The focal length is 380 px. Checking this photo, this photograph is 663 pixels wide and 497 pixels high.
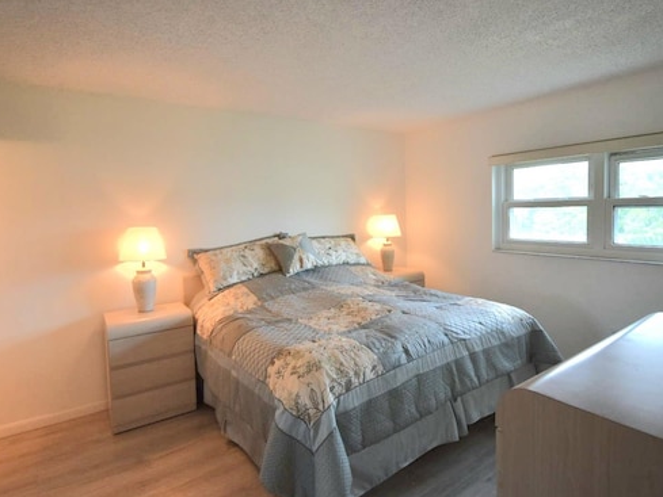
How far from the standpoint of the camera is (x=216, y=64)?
7.28ft

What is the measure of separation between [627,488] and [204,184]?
3.07m

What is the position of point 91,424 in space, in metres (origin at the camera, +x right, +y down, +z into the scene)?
(-1.57, 1.15, 2.60)

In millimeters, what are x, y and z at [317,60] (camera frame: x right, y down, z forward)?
(-76, -1094, 2186)

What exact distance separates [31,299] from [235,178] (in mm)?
1635

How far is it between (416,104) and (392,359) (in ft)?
7.23

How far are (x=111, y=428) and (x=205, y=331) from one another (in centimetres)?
82

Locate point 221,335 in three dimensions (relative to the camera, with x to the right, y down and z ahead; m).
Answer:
(-0.65, 0.51, 2.32)

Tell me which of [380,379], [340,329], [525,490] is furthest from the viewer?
[340,329]

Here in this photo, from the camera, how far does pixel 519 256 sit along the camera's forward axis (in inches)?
131

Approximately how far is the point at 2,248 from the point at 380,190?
3.19 m

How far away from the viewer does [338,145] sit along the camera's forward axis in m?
3.86

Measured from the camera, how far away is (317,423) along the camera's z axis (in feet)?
5.08

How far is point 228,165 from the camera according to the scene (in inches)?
128

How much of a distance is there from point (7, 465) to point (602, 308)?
394cm

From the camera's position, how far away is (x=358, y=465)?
5.53ft

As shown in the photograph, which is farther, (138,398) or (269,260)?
(269,260)

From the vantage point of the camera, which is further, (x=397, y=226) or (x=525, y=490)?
(x=397, y=226)

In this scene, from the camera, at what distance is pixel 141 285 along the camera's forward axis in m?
2.64

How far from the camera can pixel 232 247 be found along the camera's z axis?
10.5ft

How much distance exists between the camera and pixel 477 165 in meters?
3.58

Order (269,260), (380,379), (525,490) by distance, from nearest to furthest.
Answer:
(525,490)
(380,379)
(269,260)
